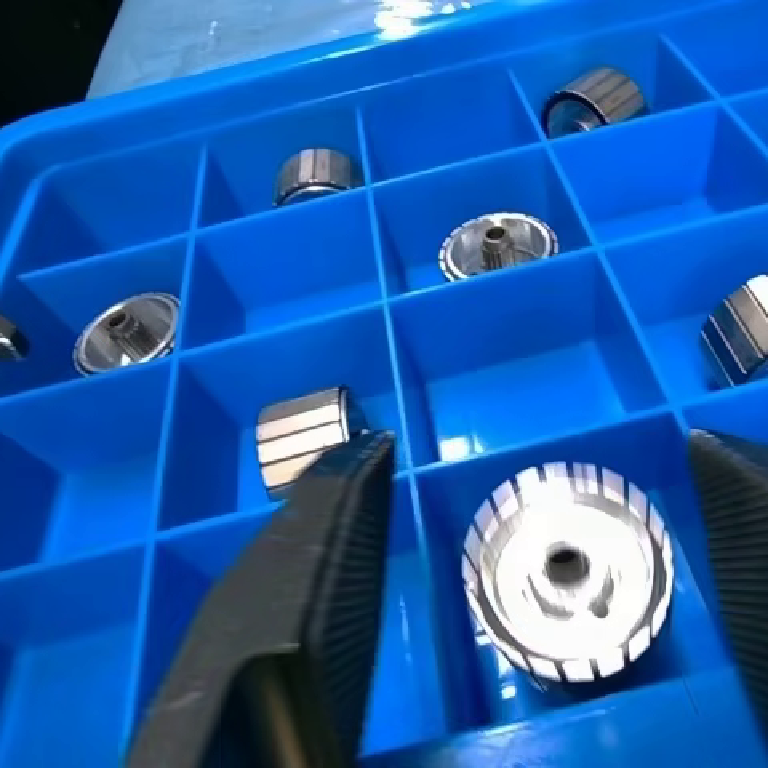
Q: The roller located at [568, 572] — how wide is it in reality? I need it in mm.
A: 39
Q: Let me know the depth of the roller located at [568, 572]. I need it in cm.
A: 11.9
